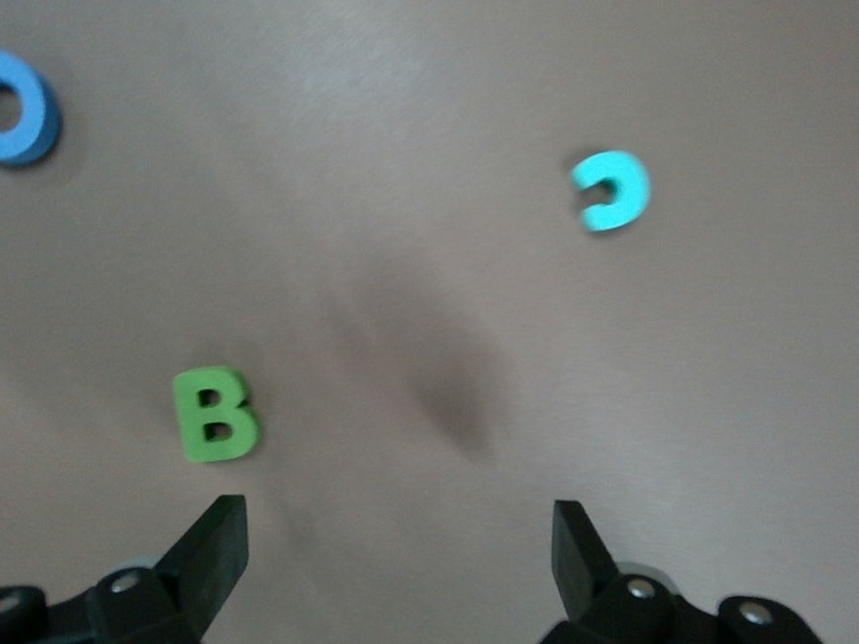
Operator: Is the breadth of the green b-shaped letter at column 219, row 425 smaller than 0.01 meters?
[A] Yes
[B] No
Robot: [B] No
